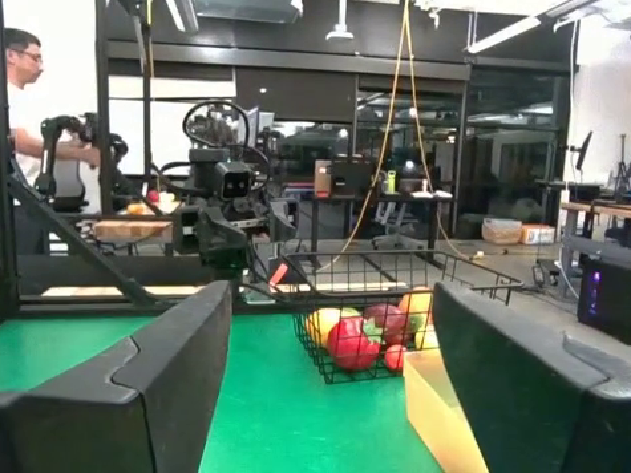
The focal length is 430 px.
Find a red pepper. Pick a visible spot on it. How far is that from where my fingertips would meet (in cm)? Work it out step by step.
Where the fingertips would meet: pixel (343, 304), depth ≈ 10.9 cm
Red pepper: pixel (352, 346), depth ≈ 53.6 cm
Forward = object depth - fingertip depth = 53.6 - 10.9 = 42.7 cm
Right of the fingertips ≈ 5.3 cm
Down from the fingertips ≈ 12.4 cm
Straight-line distance = √(forward² + right² + down²) = √(42.7² + 5.3² + 12.4²) = 44.8 cm
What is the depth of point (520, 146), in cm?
492.9
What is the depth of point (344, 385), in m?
0.53
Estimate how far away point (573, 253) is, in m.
3.49
